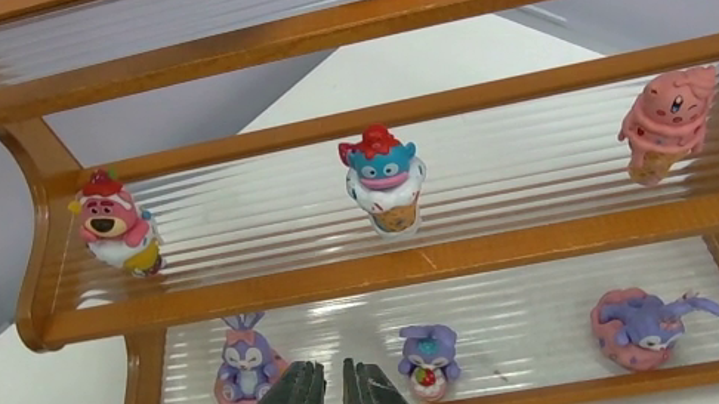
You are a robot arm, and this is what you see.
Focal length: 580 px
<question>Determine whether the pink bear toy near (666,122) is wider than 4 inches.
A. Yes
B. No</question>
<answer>B</answer>
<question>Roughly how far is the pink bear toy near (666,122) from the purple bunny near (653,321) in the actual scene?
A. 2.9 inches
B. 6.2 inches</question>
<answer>B</answer>
